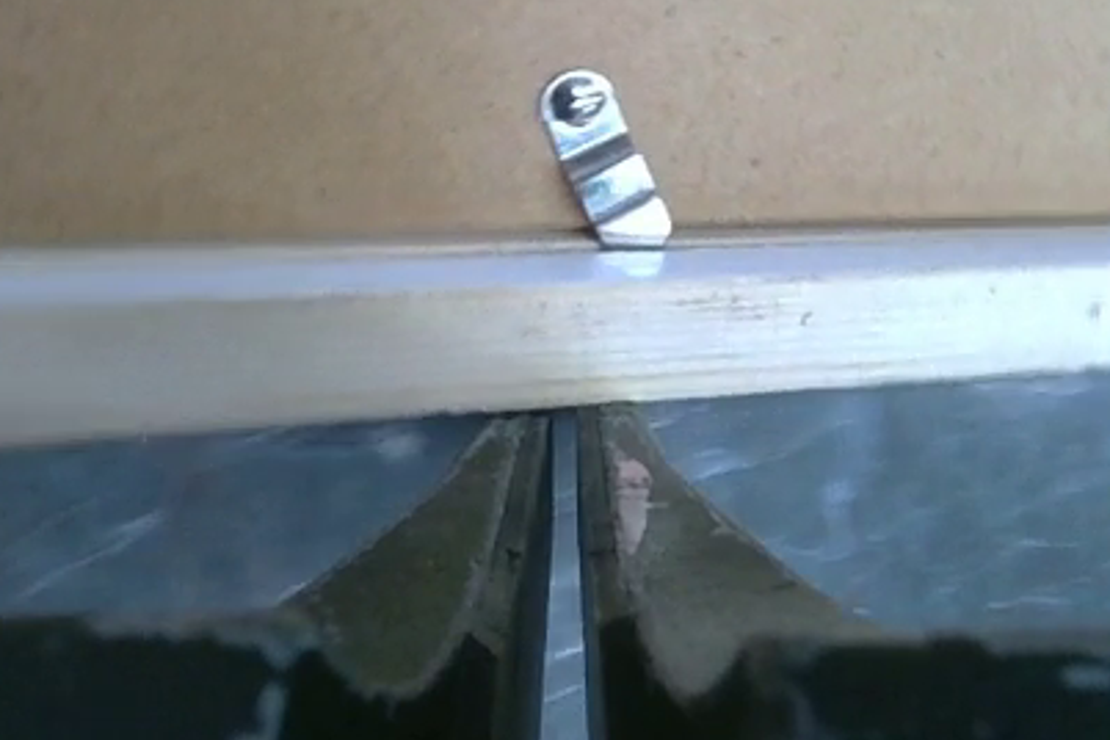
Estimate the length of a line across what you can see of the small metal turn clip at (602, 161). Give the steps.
Actual size ≈ 2.3 cm
Edges: (563, 76), (641, 247)
Apparent size = √((641 - 563)² + (247 - 76)²) = 188 px
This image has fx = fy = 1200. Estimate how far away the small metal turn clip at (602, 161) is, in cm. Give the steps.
Depth = focal length × actual size / apparent size = 1200 × 2.3 / 188 = 14.7 cm
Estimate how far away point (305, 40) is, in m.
0.125
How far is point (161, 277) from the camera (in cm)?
13.0
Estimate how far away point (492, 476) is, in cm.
10.5
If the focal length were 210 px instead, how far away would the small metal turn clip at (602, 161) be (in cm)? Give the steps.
Depth = focal length × actual size / apparent size = 210 × 2.3 / 188 = 2.6 cm
